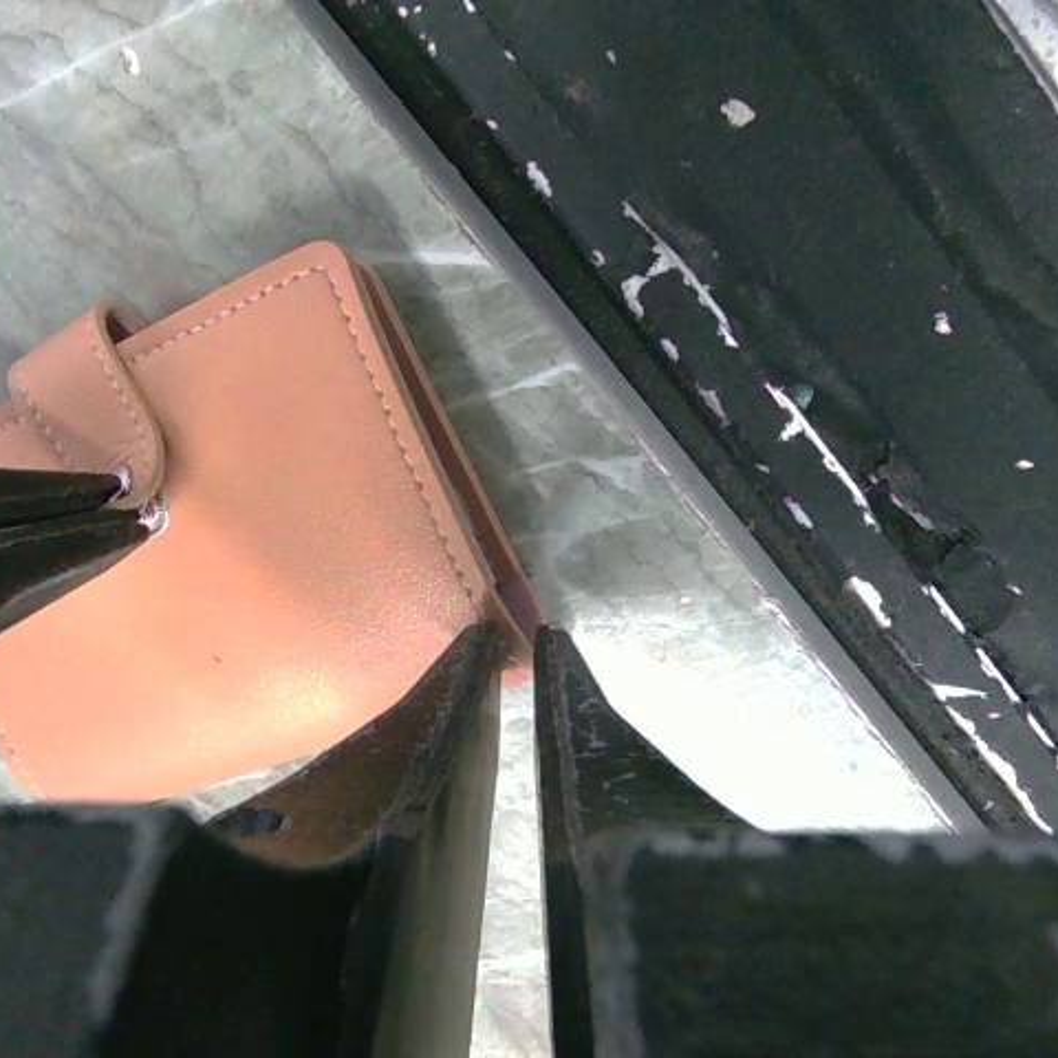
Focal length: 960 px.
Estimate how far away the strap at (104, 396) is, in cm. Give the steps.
Physical size ≈ 2.9 cm
Edge pixels: (59, 333), (162, 476)
Size in pixels = √((162 - 59)² + (476 - 333)²) = 176 px
Depth = focal length × physical size / size in pixels = 960 × 2.9 / 176 = 15.8 cm
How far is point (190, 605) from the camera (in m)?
0.158
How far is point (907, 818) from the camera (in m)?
0.163
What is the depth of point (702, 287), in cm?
14.1
